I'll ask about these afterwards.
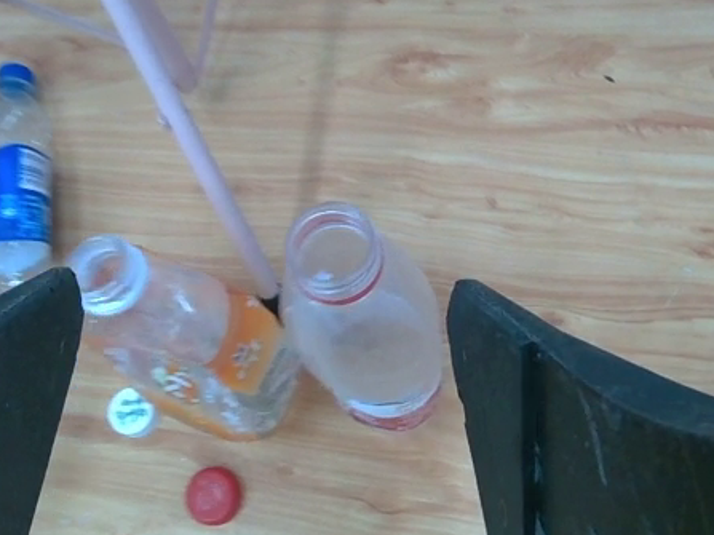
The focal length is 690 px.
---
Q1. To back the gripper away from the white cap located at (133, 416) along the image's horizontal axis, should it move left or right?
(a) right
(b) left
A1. (a)

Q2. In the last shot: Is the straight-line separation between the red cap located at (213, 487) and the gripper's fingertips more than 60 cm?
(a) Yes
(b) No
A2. (b)

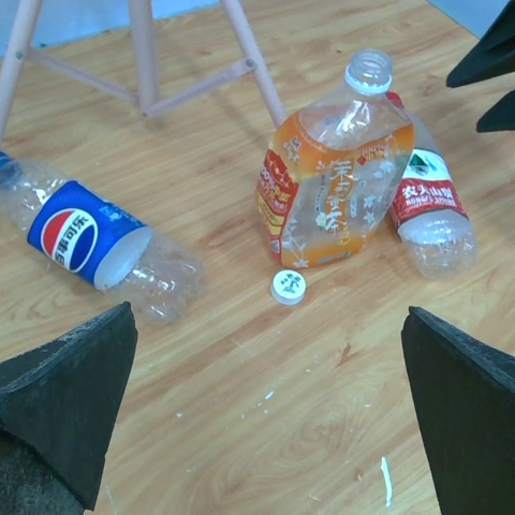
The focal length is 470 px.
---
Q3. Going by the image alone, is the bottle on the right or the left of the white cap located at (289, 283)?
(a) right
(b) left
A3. (b)

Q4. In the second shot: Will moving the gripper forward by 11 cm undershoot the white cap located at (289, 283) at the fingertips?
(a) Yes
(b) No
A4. (a)

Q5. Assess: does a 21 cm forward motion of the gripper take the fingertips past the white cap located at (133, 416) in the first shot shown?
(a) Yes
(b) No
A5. (a)

